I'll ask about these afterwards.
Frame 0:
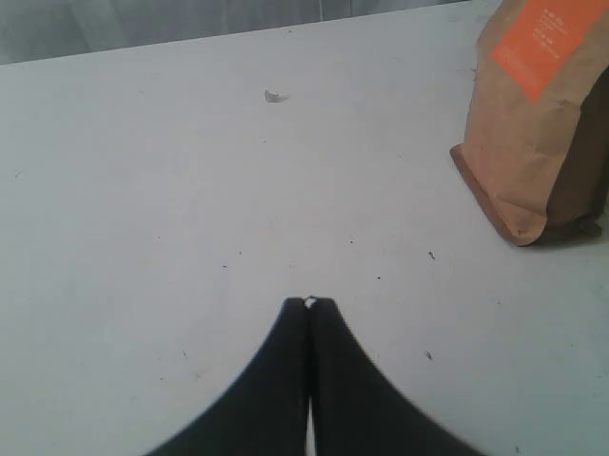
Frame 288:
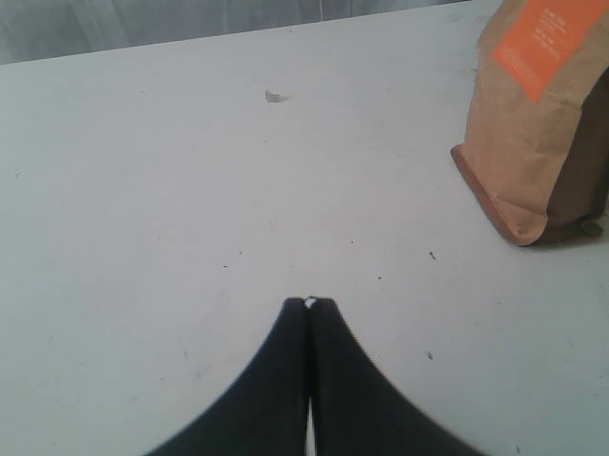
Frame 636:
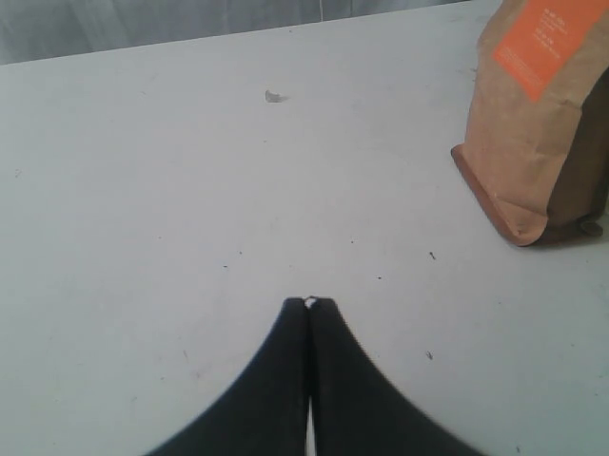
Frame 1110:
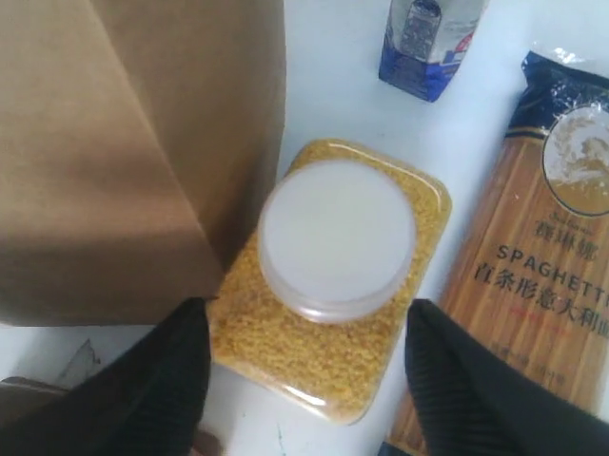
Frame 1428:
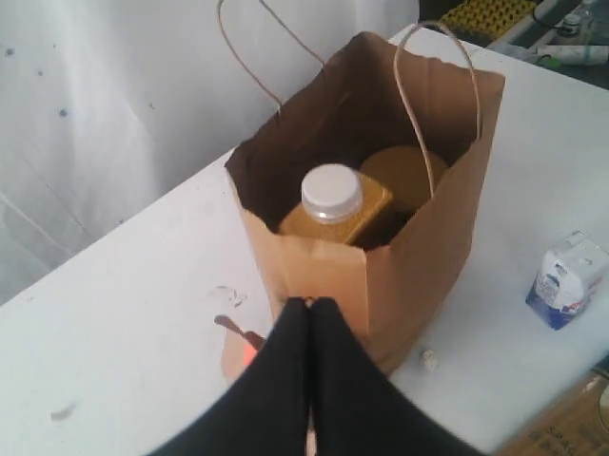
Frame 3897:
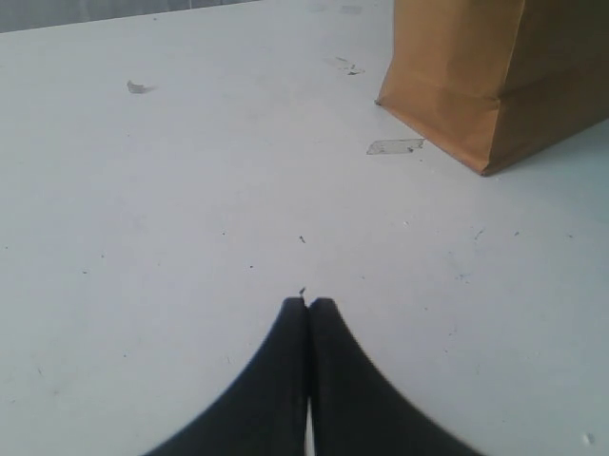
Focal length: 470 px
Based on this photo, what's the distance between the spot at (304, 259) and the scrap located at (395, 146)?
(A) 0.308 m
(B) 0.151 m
B
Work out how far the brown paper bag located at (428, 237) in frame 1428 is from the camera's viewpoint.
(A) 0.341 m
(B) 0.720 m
A
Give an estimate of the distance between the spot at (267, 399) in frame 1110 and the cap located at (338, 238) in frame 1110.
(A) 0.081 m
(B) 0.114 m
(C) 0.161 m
C
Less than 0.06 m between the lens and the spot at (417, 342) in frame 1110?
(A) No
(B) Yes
A
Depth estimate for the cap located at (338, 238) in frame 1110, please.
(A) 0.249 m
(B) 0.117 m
B
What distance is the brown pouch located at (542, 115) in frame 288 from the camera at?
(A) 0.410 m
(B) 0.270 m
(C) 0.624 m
B
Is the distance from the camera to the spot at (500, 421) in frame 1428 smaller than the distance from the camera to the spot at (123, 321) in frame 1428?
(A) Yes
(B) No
A
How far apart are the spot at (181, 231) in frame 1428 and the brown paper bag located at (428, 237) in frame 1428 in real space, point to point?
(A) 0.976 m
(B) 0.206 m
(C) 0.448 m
C
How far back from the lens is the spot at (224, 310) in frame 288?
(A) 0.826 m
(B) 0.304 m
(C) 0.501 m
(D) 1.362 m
B
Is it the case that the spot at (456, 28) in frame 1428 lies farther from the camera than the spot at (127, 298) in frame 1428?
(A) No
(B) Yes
B
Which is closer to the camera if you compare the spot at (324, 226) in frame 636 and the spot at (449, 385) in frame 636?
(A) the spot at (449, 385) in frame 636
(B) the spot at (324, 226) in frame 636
A
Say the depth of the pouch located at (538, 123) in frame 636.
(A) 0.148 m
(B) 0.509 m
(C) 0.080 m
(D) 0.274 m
D
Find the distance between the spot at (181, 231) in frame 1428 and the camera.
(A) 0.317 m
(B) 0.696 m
B
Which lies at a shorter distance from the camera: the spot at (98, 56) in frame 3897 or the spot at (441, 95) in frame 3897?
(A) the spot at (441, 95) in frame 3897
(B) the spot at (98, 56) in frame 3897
A
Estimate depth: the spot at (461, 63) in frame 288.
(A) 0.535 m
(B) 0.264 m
A
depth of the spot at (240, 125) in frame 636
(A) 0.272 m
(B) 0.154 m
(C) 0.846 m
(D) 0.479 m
D
